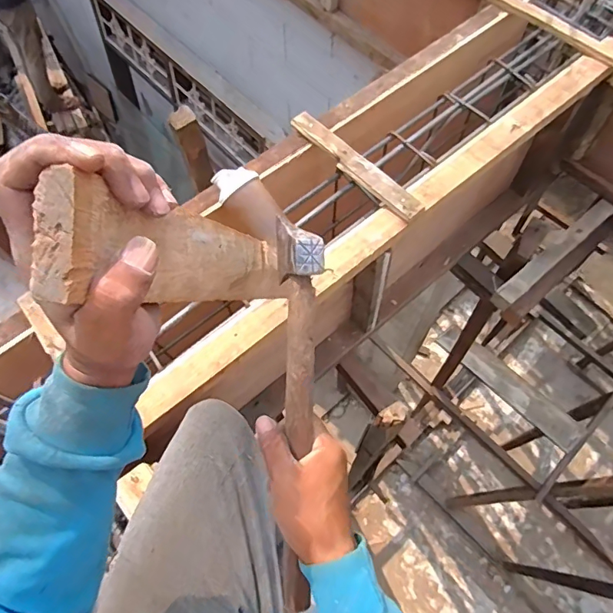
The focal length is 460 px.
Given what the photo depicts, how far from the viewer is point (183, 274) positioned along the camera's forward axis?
29.2 cm

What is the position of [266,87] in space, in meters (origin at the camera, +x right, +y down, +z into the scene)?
(-0.200, -1.101, 2.314)

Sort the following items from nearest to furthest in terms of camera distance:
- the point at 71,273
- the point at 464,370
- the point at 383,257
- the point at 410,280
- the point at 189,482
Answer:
the point at 71,273 → the point at 189,482 → the point at 383,257 → the point at 410,280 → the point at 464,370

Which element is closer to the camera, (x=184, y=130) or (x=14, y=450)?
(x=14, y=450)

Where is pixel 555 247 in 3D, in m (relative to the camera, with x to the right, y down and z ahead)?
(0.623, -0.147, 1.151)

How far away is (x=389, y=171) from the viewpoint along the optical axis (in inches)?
41.67

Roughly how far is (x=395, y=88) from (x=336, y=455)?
2.834 feet

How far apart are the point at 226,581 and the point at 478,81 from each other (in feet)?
3.74

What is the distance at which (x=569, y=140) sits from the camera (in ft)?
3.92

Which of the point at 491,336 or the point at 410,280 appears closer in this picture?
the point at 410,280

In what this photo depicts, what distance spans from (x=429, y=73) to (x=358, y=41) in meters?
0.75

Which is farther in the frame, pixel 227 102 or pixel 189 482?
pixel 227 102

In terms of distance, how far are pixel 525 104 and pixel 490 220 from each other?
0.38m

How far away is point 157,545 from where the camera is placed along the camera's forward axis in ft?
1.73

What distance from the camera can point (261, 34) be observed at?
217.1 cm

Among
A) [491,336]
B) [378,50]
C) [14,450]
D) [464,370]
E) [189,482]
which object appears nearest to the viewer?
[14,450]

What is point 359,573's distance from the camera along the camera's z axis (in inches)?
13.60

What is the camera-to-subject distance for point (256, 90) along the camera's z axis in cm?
236.9

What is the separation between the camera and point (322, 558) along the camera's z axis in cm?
34.6

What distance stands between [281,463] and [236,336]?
0.40 meters

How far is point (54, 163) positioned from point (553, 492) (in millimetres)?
2226

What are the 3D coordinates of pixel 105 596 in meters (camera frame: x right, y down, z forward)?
(-0.228, 0.329, 0.519)

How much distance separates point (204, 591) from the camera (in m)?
0.51
